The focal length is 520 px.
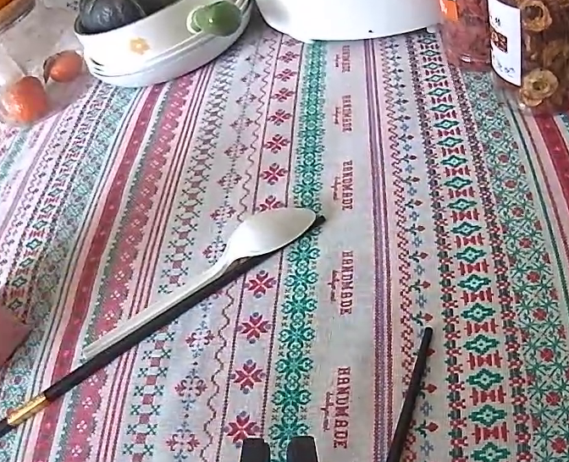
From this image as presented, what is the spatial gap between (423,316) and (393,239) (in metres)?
0.052

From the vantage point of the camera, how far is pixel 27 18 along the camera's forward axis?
45.1 centimetres

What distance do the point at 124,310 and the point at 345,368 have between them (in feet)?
0.468

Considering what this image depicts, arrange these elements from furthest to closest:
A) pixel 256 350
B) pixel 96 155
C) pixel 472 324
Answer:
pixel 96 155 > pixel 256 350 > pixel 472 324

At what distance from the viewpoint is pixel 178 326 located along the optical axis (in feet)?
0.939

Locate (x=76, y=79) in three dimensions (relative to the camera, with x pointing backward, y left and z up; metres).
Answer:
(-0.533, 0.227, 0.175)

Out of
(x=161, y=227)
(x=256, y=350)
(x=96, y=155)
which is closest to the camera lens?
(x=256, y=350)

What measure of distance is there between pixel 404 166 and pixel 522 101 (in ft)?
0.317

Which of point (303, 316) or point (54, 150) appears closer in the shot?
point (303, 316)

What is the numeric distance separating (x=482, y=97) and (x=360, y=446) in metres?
0.249

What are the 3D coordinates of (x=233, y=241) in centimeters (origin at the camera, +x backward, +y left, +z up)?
(-30.2, 3.0, -0.6)

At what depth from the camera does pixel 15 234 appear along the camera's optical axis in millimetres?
386

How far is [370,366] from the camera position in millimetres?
237

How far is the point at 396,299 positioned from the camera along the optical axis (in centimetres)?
25.7

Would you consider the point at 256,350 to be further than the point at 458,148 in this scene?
No

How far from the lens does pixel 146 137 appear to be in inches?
16.32

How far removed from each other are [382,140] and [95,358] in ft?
0.731

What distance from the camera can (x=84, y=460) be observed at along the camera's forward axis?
0.245 m

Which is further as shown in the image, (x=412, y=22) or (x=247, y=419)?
(x=412, y=22)

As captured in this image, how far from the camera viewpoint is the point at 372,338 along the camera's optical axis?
246 millimetres

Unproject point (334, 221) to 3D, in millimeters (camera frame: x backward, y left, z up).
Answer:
(-303, -29, 6)

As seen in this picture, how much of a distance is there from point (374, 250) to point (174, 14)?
266 millimetres

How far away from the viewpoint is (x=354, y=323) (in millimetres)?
255
